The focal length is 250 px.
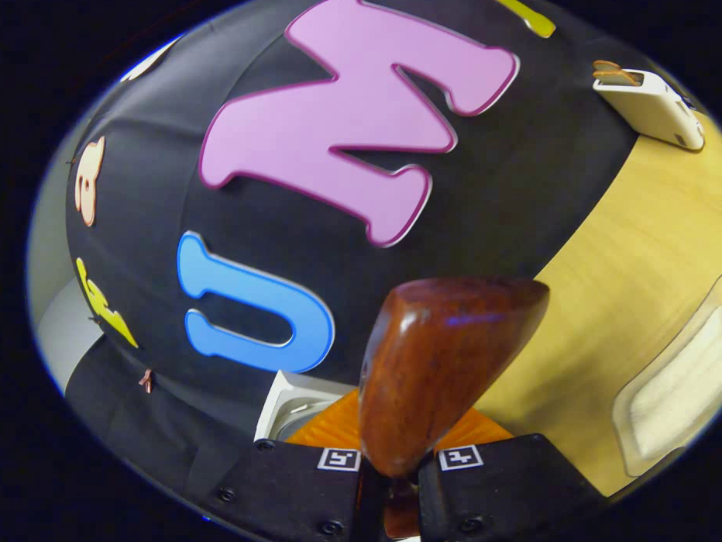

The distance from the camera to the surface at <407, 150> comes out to 26.8 cm.
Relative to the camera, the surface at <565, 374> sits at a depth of 28.2 cm.
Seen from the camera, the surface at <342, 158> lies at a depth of 26.9 cm.
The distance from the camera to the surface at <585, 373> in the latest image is 24.1 cm.
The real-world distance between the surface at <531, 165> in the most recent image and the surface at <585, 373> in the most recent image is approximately 39.2 cm.
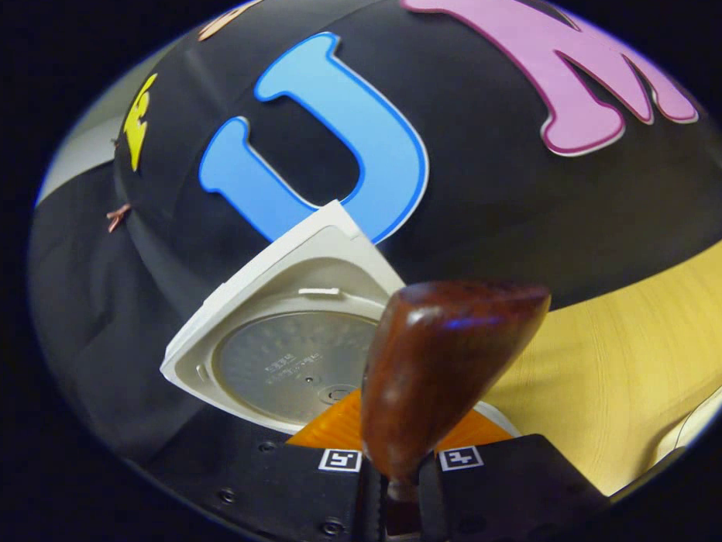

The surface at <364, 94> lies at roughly 18.9 cm from the camera.
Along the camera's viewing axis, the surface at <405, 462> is 5.9 cm out.
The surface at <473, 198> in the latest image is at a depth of 25.3 cm.
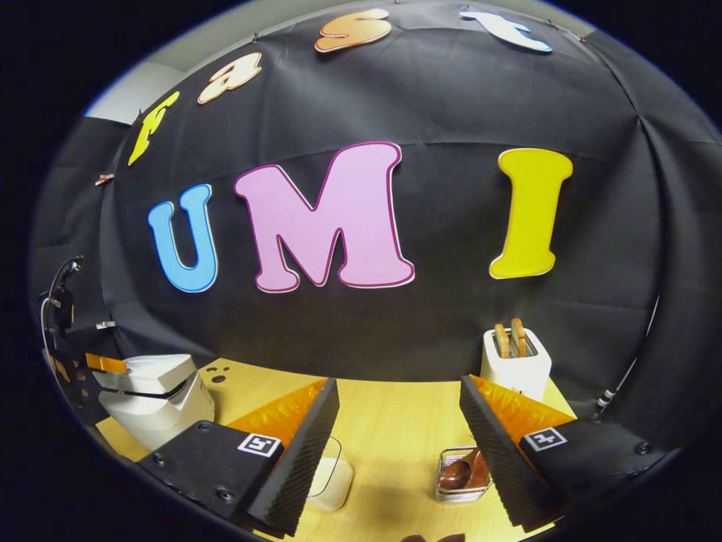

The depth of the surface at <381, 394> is 58.2 cm.
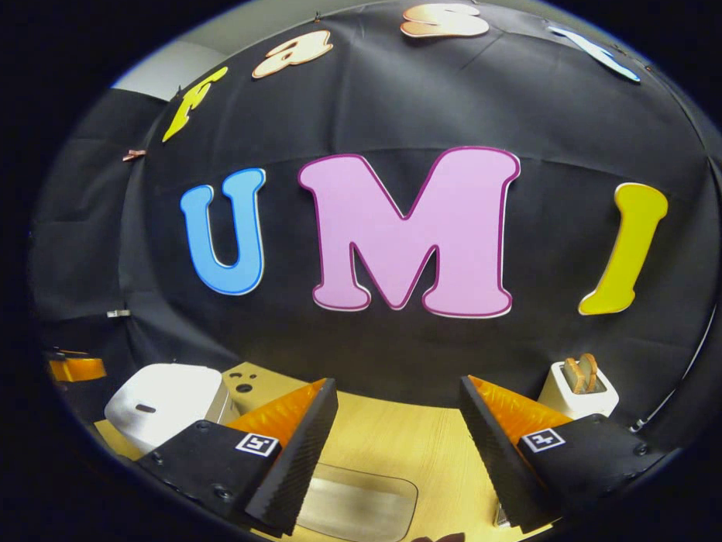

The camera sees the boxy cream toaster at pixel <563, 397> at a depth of 28.9 cm.
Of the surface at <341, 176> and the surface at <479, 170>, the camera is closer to the surface at <479, 170>.
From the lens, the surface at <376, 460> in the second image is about 6.3 cm away.
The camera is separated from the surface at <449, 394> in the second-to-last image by 53.5 cm.
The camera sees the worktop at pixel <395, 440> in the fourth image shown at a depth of 43.5 cm.
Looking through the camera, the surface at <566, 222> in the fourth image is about 28.9 cm away.
